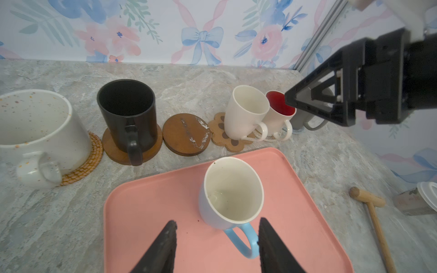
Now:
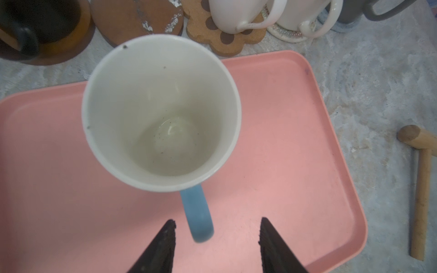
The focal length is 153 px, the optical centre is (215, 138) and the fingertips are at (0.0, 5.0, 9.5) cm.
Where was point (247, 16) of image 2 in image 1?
[246, 134]
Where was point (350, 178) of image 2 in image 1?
[329, 227]
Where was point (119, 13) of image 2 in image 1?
[177, 134]
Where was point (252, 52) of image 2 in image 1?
[249, 148]
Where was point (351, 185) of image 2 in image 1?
[331, 232]
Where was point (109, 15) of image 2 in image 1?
[172, 135]
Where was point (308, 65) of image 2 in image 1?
[283, 154]
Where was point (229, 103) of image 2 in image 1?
[256, 183]
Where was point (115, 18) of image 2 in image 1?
[175, 137]
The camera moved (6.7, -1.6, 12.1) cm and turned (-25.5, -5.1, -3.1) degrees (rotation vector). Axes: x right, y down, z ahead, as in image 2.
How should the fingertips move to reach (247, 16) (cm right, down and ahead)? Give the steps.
Match in image 1: (246, 134)
Lens distortion: small, but non-square pixels can throw off triangulation
Depth ≈ 18.5 cm
Right of the camera ≈ 3.9 cm
Down from the camera ≈ -13.9 cm
From the fingertips = (right, down, depth) - fingertips = (3.9, -13.9, 18.5) - (0.0, 5.0, 9.5) = (3.9, -18.9, 9.0) cm
Between the fingers? no
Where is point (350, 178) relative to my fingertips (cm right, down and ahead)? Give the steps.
Match in image 1: (329, 227)
Lens distortion: small, but non-square pixels can throw off triangulation
Depth ≈ 20.7 cm
Right of the camera ≈ 18.3 cm
Down from the camera ≈ 5.0 cm
From the fingertips = (right, down, depth) - fingertips = (18.3, 5.0, 20.7) - (0.0, 5.0, 9.5) = (18.3, 0.0, 11.2) cm
Between the fingers? no
